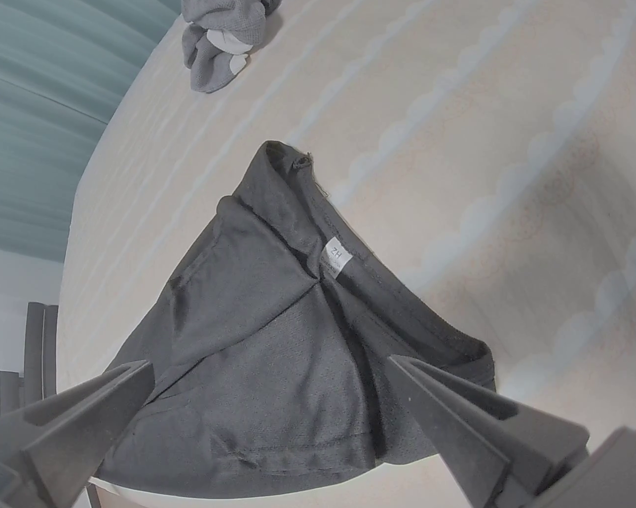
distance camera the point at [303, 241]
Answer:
Close to 17.6 cm.
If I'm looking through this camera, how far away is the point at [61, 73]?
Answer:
About 72.4 cm from the camera.
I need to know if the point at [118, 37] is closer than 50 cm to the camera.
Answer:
No.
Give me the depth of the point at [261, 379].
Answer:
It's about 17.2 cm away.
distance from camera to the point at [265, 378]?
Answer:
That's 17.0 cm.
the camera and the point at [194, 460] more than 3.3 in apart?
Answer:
Yes.
